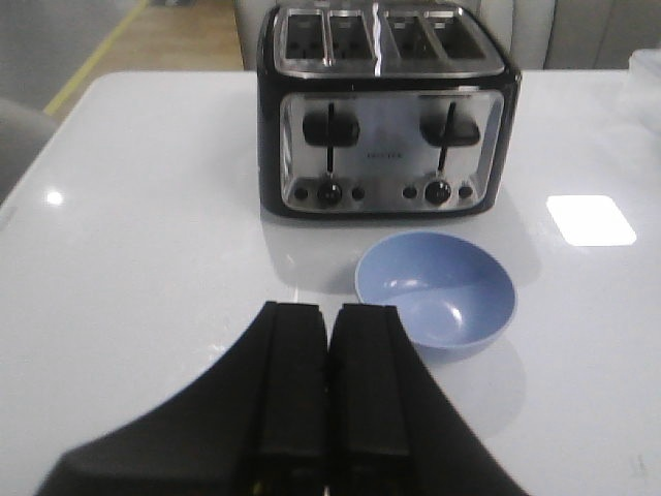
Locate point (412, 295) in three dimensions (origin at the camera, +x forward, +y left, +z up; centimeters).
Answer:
(48.4, -7.8, -6.7)

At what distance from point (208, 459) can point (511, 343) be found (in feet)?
1.423

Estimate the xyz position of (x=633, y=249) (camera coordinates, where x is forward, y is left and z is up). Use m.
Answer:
(0.549, -0.325, -0.026)

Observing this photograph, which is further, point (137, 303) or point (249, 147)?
point (249, 147)

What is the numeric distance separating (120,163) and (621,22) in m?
1.259

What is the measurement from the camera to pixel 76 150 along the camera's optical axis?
0.683 m

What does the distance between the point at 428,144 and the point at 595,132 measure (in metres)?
0.370

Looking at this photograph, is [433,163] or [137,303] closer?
[137,303]

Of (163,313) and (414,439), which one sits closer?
(414,439)

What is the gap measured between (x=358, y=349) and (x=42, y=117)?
0.782 metres

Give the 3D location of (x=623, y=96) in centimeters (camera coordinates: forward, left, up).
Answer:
(81.8, -46.7, 20.5)

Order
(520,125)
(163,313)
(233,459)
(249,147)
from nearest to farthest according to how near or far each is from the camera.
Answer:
(233,459) < (163,313) < (249,147) < (520,125)

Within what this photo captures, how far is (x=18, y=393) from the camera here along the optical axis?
1.338 feet

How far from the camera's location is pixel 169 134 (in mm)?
716

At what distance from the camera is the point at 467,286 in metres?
0.475

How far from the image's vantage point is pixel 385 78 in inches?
18.40

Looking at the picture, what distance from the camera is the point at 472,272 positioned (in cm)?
47.1

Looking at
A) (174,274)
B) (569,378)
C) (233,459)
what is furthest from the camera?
(174,274)

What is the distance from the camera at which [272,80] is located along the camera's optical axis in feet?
1.539

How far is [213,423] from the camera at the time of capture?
73 millimetres

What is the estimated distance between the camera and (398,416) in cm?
8.0

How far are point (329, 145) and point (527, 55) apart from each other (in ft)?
3.582
